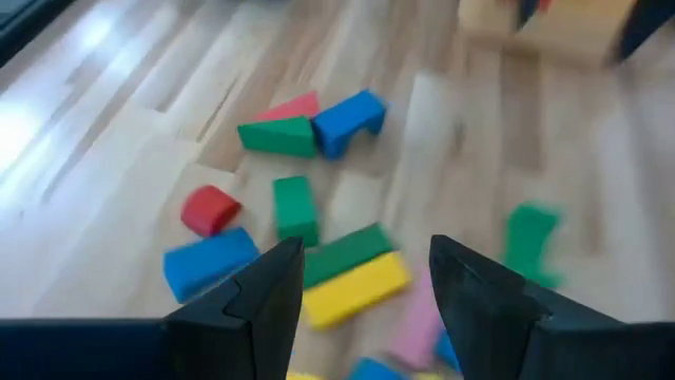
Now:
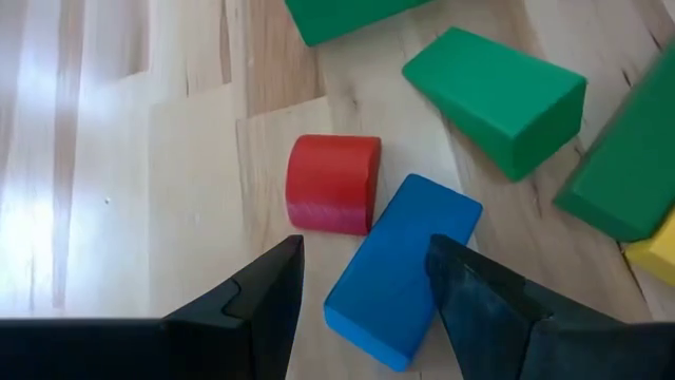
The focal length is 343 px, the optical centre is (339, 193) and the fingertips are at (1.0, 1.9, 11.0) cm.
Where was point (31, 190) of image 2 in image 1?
[60, 142]
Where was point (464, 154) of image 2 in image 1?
[271, 230]
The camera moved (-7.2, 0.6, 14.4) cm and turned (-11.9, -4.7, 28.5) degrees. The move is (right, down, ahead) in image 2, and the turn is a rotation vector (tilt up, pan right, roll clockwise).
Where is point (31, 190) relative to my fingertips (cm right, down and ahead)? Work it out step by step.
In image 1: (60, 142)
Lens distortion: small
Corrected for the turn = (60, 142) rotated by (11.9, 4.7, -28.5) degrees = (93, 204)
Disparity in x = 93 - 31 = 62 px
Pixels from centre = 93 - 339 = -246 px
Depth = (focal length * move right - pixels from centre * move ahead) / disparity = (343 * (-7.2) - (-246) * 14.4) / 62 = (-2469.6 - (-3542.4)) / 62 = 1072.8 / 62 = 17.3 cm
Right of the camera ~ -15.8 cm
Down from the camera ~ -0.1 cm
From the fingertips = (right, down, depth) - fingertips = (-15.8, -0.1, 17.3) - (1.0, 1.9, 11.0) = (-16.8, -2.0, 6.3) cm
Would the fingertips close on that exact spot? no
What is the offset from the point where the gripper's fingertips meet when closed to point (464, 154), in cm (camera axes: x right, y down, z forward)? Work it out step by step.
In image 1: (271, 230)
Lens distortion: small
Corrected for the turn = (271, 230) rotated by (11.9, 4.7, -28.5) degrees = (307, 182)
Disparity in x = 307 - 464 = -157 px
Pixels from centre = 307 - 339 = -32 px
Depth = (focal length * move right - pixels from centre * move ahead) / disparity = (343 * (-7.2) - (-32) * 14.4) / (-157) = (-2469.6 - (-460.8)) / (-157) = -2008.8 / (-157) = 12.8 cm
Right of the camera = (x - centre x) * depth / focal length = (464 - 339) * 12.8 / 343 = 4.7 cm
Down from the camera = (y - centre y) * depth / focal length = (154 - 193) * 12.8 / 343 = -1.5 cm
From the fingertips = (right, down, depth) - fingertips = (4.7, -1.5, 12.8) - (1.0, 1.9, 11.0) = (3.7, -3.4, 1.8) cm
Would the fingertips close on that exact spot? no
